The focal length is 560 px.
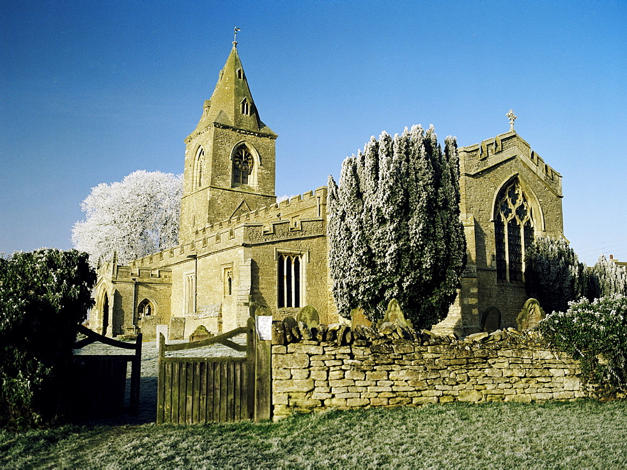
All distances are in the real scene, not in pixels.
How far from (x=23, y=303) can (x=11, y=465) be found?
2.04 meters

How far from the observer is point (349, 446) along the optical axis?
6.59 meters

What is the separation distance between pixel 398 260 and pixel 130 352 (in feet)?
27.5

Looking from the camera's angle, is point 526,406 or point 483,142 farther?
point 483,142

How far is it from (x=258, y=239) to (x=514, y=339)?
13.1 m

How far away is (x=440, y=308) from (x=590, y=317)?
6159 mm

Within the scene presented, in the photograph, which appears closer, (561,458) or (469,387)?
(561,458)

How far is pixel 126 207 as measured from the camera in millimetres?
42195

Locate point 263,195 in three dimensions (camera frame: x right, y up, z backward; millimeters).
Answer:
(-3469, 2700, -38596)

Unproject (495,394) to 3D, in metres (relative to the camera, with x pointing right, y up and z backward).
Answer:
(2.79, -2.46, -8.62)

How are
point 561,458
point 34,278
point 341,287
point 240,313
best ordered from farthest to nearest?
1. point 240,313
2. point 341,287
3. point 34,278
4. point 561,458

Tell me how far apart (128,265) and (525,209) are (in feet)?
63.7

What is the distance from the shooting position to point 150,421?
799 centimetres

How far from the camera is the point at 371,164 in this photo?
16108mm

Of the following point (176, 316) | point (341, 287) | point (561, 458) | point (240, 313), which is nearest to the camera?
point (561, 458)

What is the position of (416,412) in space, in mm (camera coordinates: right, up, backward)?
(1424, -2464, -7777)

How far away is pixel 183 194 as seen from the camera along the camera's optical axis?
40.9m

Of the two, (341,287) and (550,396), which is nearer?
(550,396)

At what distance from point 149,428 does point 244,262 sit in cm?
1323

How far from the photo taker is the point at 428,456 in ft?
20.7

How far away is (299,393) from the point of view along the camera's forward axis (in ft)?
25.5

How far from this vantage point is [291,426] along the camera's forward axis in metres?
7.29

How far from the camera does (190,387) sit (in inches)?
303
